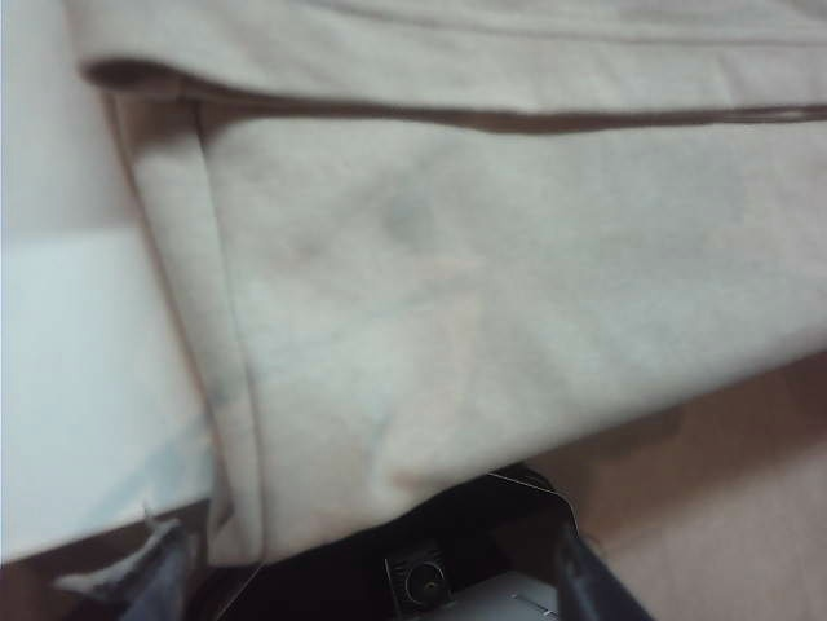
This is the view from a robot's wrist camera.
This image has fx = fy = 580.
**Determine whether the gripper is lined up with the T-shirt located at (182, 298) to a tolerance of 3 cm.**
No.

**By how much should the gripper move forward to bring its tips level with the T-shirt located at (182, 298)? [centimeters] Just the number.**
4.4

